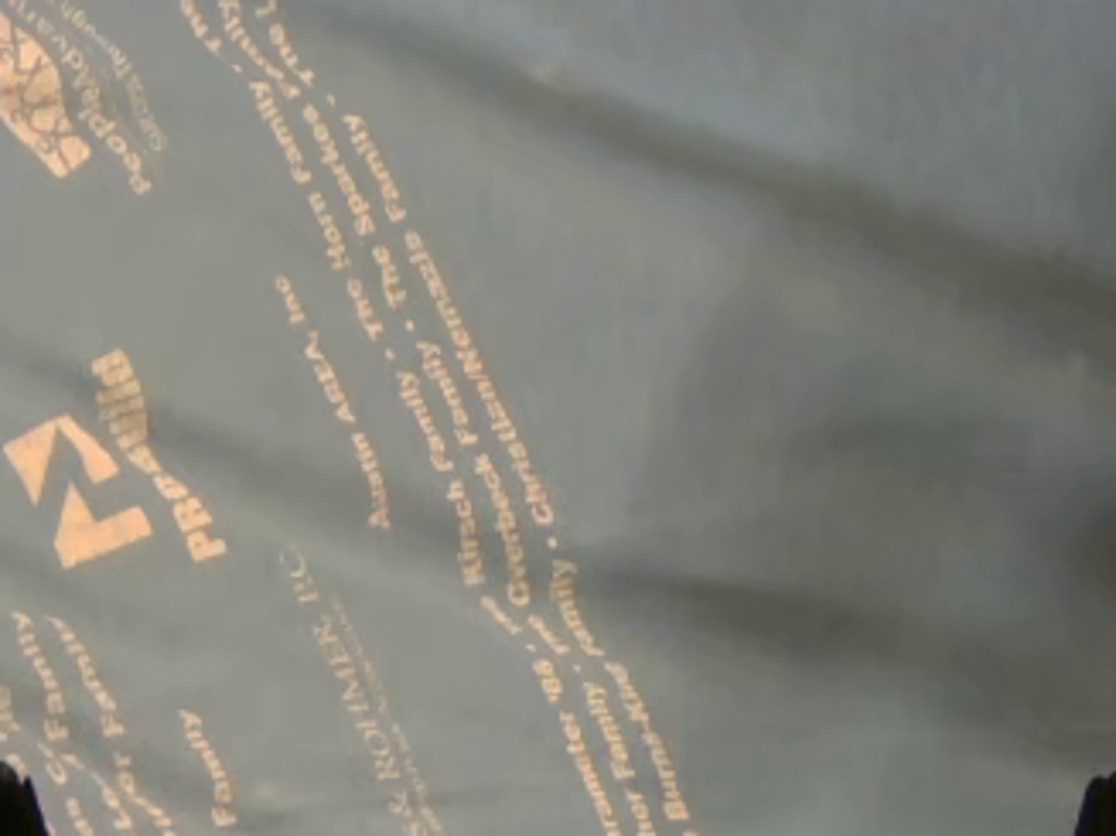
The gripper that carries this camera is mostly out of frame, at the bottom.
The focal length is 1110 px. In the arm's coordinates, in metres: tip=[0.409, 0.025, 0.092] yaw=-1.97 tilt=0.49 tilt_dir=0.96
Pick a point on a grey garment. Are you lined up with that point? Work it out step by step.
Grey garment: pixel (1025, 182)
Going straight down, the gripper lands at: (848, 459)
Error right in the picture ~ 0.021 m
Error up in the picture ~ 0.046 m
Picture right, in the arm's axes = (cos(yaw), sin(yaw)) = (cos(-1.97), sin(-1.97)) = (-0.389, -0.921)
Picture up, in the arm's axes = (-sin(yaw), cos(yaw)) = (0.921, -0.389)
Move = error right * picture right + error up * picture up = 0.021 * (-0.389, -0.921) + 0.046 * (0.921, -0.389) = (0.034, -0.037) m
Target = tip + move = (0.409, 0.025) + (0.034, -0.037) = (0.443, -0.012) m
Length of the move = sqrt(0.034**2 + (-0.037)**2) = 0.050 m
Lined up (within 0.02 m)? 0.050 >= 0.02, so no
